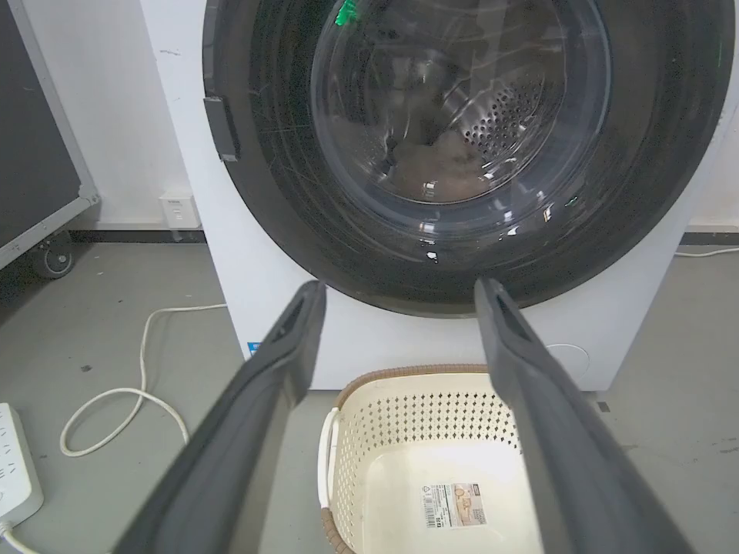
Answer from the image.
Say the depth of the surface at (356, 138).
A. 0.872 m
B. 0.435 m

B.

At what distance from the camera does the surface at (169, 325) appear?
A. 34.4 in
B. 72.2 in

A.

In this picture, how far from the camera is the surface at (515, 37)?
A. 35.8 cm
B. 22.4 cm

A.

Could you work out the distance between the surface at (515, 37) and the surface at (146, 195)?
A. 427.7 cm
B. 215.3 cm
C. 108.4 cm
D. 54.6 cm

C.

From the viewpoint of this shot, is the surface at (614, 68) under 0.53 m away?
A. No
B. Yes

B.

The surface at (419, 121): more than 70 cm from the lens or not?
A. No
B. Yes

A.

